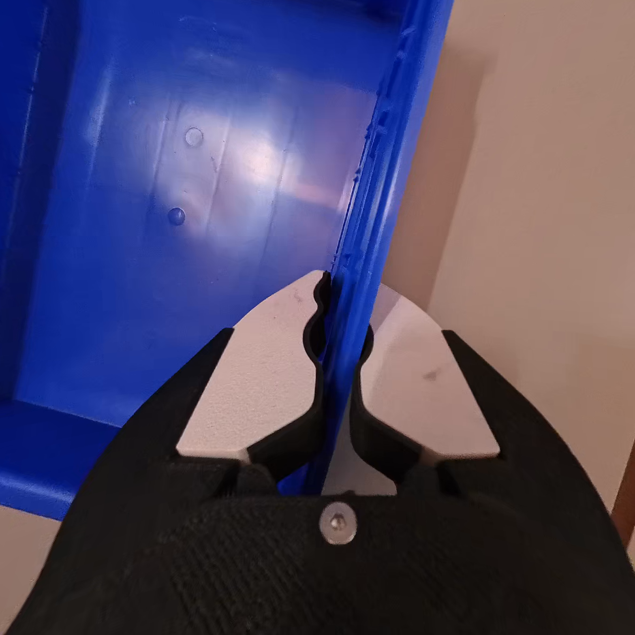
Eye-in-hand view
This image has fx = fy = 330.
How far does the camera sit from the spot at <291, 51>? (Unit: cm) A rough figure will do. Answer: The spot at <291, 51> sits about 16 cm away.
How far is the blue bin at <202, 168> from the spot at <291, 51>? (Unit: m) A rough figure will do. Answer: ~0.08 m
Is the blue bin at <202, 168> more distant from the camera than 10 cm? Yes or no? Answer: Yes.
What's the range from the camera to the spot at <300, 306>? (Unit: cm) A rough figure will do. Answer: 11 cm, roughly.
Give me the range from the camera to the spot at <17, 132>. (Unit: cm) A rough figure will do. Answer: 18 cm.
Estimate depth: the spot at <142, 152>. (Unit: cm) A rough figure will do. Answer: Approximately 18 cm.
